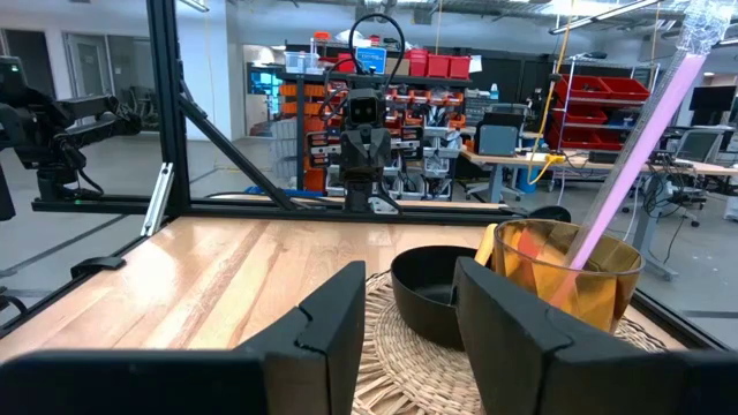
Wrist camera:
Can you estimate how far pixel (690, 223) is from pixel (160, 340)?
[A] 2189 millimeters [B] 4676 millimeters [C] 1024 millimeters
B
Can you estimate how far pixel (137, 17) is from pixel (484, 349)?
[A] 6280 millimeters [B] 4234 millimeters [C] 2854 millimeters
A
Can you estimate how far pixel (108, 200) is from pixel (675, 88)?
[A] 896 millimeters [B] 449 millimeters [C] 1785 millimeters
A
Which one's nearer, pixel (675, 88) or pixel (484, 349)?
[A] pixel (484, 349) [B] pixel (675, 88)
A
